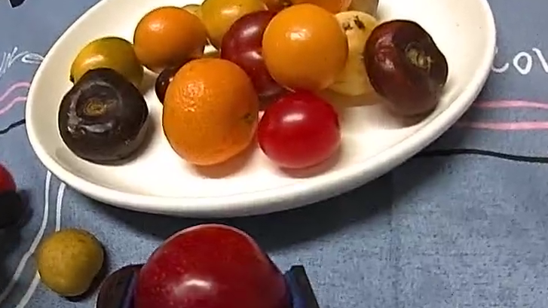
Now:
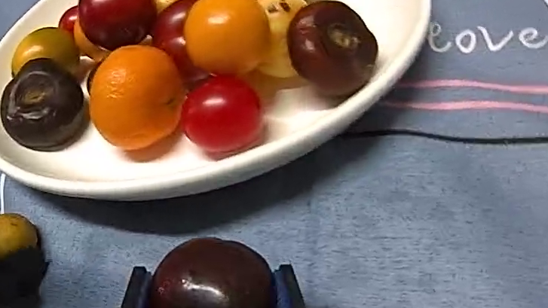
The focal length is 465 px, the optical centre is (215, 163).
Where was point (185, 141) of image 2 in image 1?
[259, 157]
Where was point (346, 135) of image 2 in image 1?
[422, 154]
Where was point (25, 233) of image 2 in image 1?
[92, 250]
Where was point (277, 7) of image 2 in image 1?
[351, 25]
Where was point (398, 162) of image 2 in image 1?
[471, 180]
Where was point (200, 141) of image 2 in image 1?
[279, 158]
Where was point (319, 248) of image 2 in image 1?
[403, 265]
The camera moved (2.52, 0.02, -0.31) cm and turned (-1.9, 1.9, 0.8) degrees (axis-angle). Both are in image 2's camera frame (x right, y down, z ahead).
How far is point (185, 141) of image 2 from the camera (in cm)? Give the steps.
In image 1: (259, 157)
Lens distortion: small
Corrected for the turn = (259, 157) rotated by (1.9, -1.9, -0.8) degrees = (243, 141)
Parallax in x = 243 - 185 = 58 px
Pixels from centre = 243 - 215 = 28 px
Depth = (focal length · move right - pixels from centre · move ahead) / parallax = (465 · 2.52 - 28 · (-0.31)) / 58 = (1171.8 - (-8.68)) / 58 = 1180.48 / 58 = 20.4 cm
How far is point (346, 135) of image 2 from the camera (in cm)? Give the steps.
In image 1: (422, 154)
Lens distortion: too large to triangulate
Estimated depth ≈ 18.8 cm
